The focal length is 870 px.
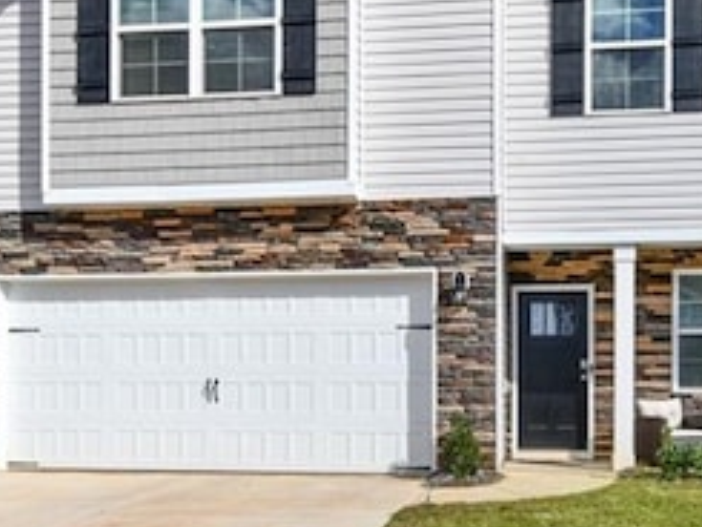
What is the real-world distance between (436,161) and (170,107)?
2.83 m

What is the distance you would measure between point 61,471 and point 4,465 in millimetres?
673

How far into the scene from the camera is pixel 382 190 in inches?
364

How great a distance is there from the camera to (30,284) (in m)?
10.1

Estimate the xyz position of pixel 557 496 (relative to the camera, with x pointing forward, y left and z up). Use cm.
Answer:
(719, -180, -203)

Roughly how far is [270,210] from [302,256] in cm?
60

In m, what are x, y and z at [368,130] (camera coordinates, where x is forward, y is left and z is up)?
(9.31, -0.22, 1.37)

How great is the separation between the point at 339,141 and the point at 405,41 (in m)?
1.32

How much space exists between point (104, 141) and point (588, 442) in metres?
6.31

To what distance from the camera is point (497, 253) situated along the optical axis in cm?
894

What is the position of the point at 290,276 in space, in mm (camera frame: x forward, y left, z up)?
(9355, 601, -164)

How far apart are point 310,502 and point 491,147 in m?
4.10

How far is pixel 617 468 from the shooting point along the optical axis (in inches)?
347

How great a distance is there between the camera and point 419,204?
9152mm

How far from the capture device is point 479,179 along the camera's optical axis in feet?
29.6

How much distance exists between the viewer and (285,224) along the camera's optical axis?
9396mm

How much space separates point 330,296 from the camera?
9356mm

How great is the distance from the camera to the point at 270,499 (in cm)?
747
